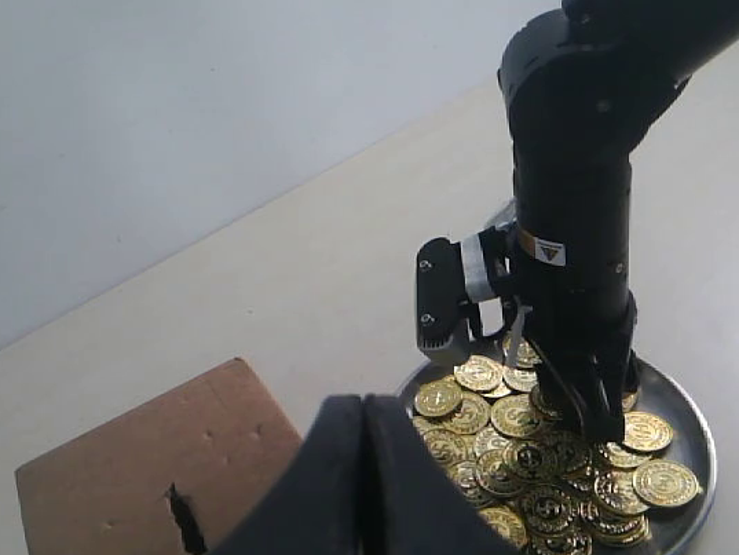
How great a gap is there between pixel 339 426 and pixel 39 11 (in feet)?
1.90

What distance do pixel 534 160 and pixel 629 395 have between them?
0.657ft

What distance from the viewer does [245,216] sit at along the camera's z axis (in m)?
0.76

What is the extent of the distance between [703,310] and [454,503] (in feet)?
1.61

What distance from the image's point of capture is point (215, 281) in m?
0.66

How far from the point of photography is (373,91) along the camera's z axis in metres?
0.81

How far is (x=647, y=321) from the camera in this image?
51.4cm

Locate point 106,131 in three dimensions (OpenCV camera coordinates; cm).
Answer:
(-24.3, -13.5, 62.5)

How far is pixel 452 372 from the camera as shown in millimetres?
493

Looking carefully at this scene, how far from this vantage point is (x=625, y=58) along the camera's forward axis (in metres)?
0.27

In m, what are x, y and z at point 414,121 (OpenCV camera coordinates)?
(0.059, -0.202, 0.875)

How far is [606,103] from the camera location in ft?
0.92

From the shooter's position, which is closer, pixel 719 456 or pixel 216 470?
pixel 216 470

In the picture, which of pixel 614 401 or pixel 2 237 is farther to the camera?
pixel 2 237

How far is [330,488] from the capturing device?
0.09 meters

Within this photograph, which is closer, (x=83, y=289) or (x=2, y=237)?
(x=2, y=237)

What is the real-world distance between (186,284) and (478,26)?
514 millimetres
